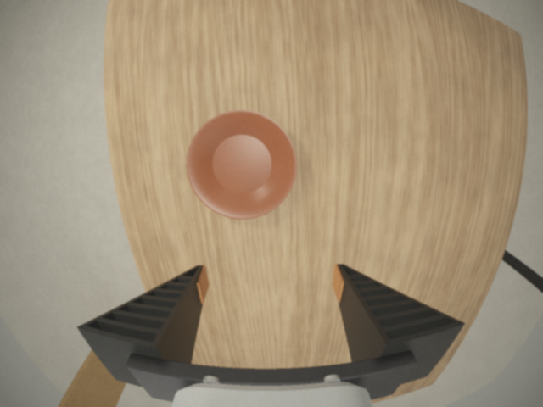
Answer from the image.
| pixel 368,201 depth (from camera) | 0.335 m. |
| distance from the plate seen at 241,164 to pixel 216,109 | 0.080 m. |
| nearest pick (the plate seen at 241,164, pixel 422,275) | The plate seen at 241,164. |
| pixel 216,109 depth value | 0.294 m. |
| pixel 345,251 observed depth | 0.361 m. |
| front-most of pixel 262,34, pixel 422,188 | Pixel 262,34. |
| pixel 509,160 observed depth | 0.310 m. |
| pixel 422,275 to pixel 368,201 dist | 0.206 m. |
